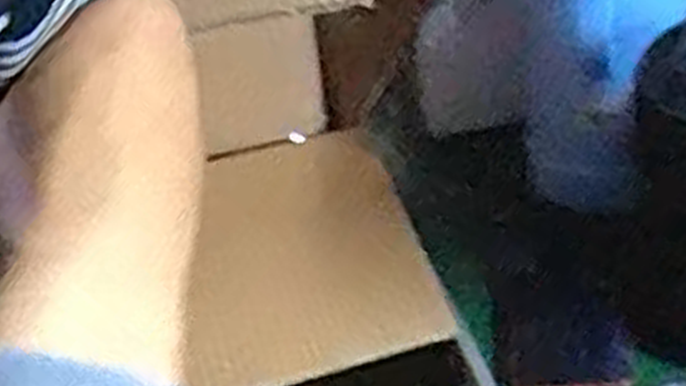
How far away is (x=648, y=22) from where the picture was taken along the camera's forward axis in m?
0.673

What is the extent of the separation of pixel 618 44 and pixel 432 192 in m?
0.257

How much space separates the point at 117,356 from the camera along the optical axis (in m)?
0.245

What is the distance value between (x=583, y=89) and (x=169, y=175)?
48.3 cm

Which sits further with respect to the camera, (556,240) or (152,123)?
(556,240)

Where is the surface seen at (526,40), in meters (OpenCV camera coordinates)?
(0.140, -0.115, 0.781)

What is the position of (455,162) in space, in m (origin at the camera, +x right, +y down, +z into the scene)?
(0.098, -0.026, 0.881)

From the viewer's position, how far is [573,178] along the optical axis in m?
0.792

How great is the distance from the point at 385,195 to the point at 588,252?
0.177 meters

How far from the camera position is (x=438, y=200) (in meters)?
0.906

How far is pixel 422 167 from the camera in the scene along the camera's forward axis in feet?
2.980

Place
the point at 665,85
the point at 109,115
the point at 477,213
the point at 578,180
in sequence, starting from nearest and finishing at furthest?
the point at 109,115, the point at 665,85, the point at 578,180, the point at 477,213

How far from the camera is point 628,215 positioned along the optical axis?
76.1 centimetres

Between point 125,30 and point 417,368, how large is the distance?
40.6 cm

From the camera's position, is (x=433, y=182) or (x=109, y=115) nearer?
(x=109, y=115)

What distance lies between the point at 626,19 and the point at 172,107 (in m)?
0.436

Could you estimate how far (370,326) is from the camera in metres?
0.721

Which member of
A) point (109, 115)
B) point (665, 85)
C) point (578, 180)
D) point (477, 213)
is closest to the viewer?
point (109, 115)

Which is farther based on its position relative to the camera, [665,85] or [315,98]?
[315,98]

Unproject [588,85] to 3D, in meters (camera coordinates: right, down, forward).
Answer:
(0.178, -0.077, 0.738)

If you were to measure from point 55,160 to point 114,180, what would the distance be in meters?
0.017

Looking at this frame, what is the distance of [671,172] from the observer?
705 mm

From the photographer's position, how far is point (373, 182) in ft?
2.578
